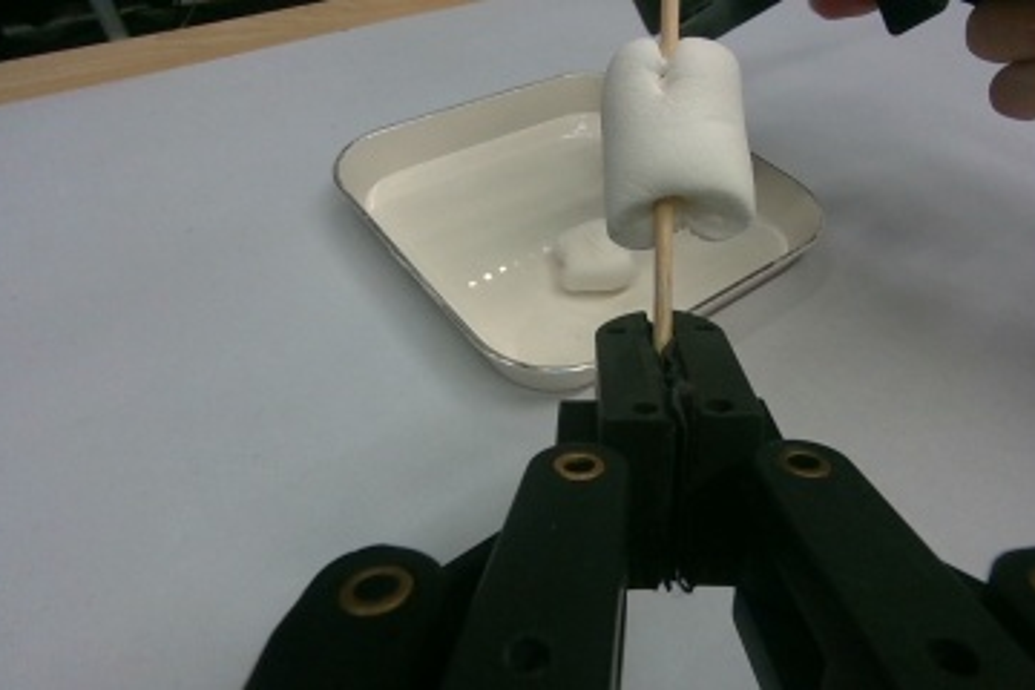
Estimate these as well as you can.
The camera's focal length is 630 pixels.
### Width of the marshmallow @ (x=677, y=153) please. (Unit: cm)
Roughly 2.7 cm.

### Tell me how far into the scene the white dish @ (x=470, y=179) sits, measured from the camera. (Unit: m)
Roughly 0.268 m from the viewpoint.

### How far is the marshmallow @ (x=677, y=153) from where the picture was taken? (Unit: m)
0.115 m or so.

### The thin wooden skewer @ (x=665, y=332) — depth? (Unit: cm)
Close to 10.6 cm.

